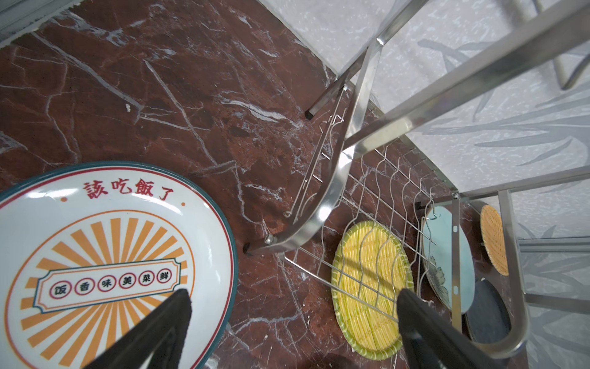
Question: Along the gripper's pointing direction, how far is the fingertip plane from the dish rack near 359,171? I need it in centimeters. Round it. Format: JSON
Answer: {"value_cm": 30}

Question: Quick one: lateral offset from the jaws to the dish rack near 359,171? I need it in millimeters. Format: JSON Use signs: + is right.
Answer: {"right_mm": 128}

